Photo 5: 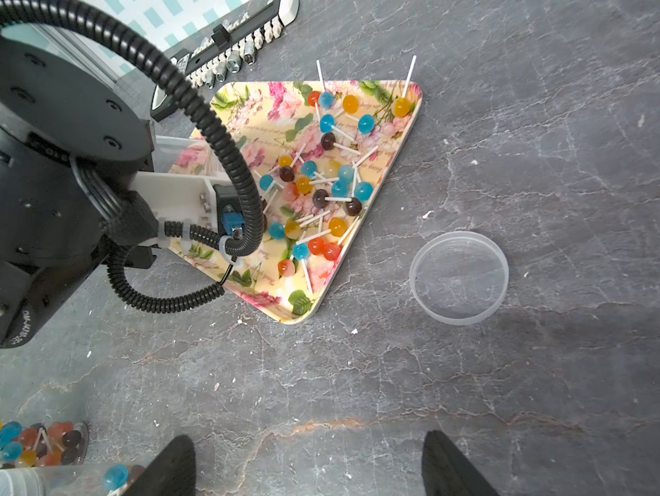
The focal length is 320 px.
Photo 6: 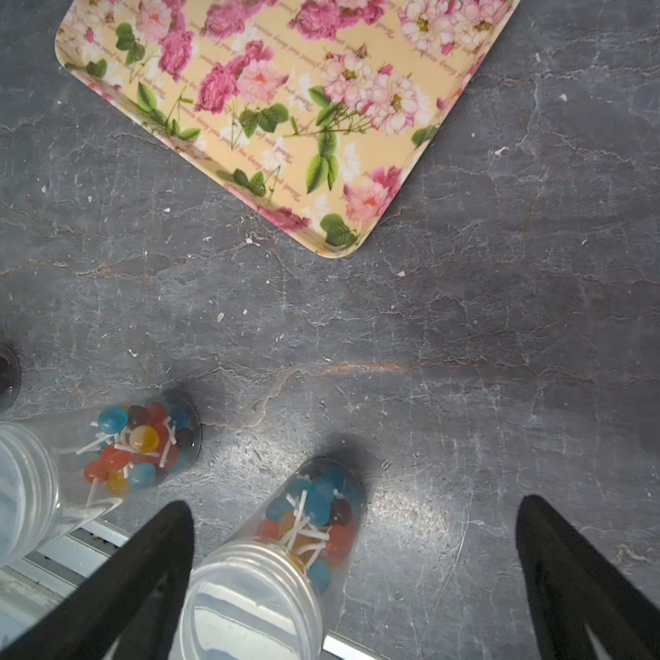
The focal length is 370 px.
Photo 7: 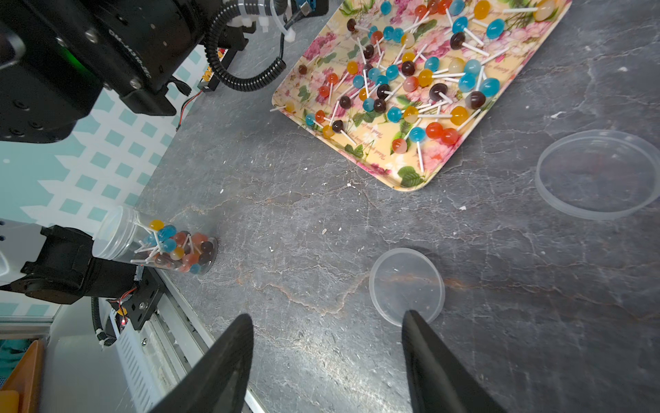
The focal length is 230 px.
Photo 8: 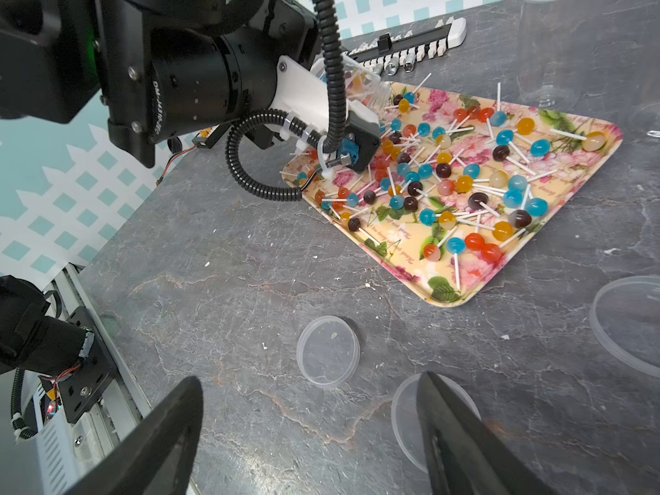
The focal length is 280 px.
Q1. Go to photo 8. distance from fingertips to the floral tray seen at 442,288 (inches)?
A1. Looks like 7.1 inches.

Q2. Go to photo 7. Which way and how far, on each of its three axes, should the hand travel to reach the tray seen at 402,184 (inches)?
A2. 2.8 inches right, 0.1 inches up and 5.5 inches forward to reach the tray seen at 402,184.

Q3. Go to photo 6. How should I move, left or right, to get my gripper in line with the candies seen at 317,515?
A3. Confirmed: left.

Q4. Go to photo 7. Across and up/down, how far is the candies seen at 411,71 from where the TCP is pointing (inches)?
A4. Go 3.6 inches right and 3.6 inches up.

